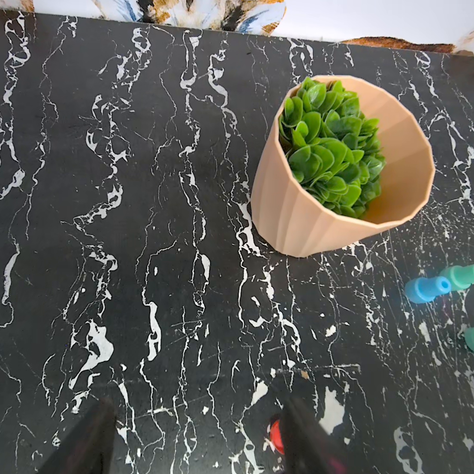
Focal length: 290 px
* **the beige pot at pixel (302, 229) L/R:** right
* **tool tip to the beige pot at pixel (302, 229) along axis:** 161 millimeters
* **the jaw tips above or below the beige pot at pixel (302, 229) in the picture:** below
